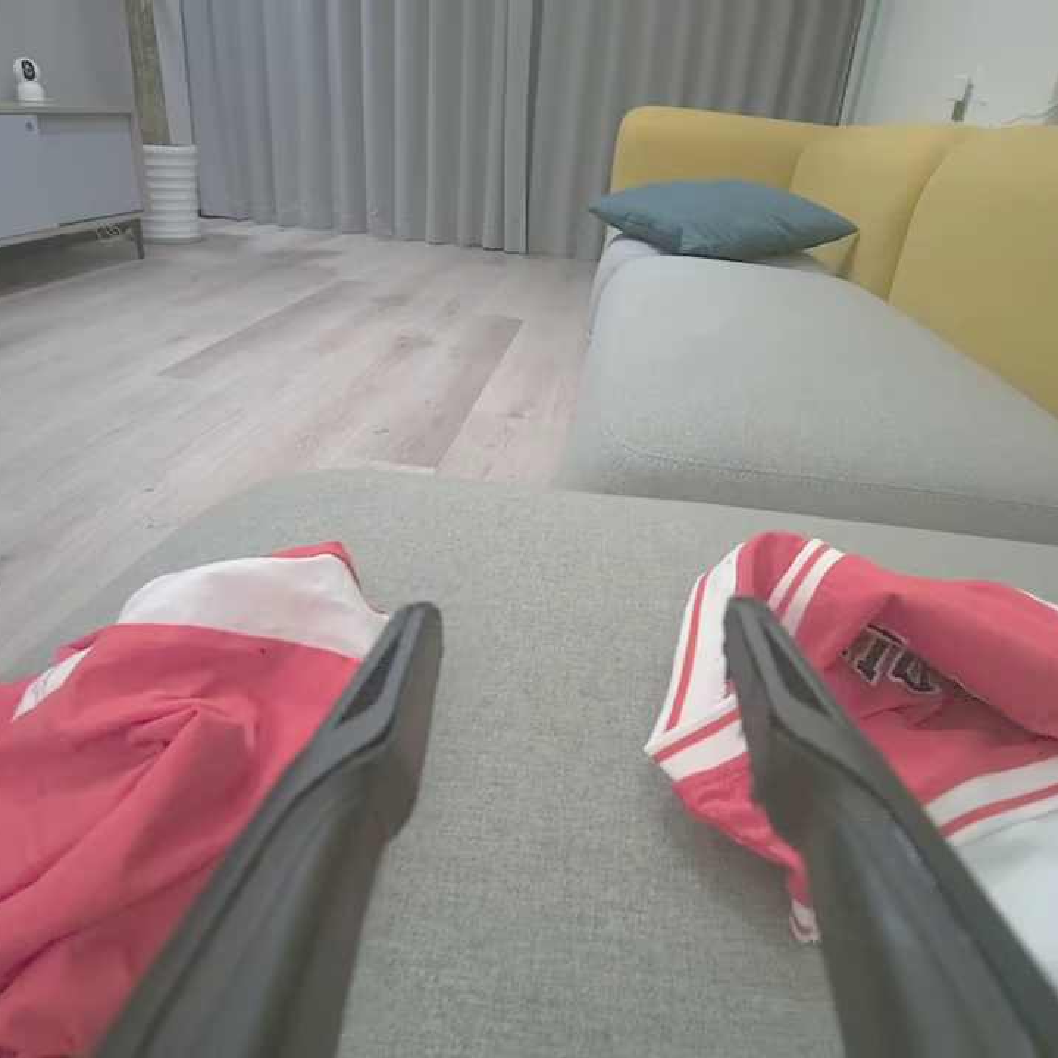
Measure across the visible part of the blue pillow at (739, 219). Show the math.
Real size: about 64.6 cm
Endpoints: (593, 205), (856, 231)
Size in pixels = sqrt((856 - 593)^2 + (231 - 205)^2) = 264 px
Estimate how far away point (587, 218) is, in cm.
349.0
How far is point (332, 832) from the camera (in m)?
0.069
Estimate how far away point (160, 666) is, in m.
0.214
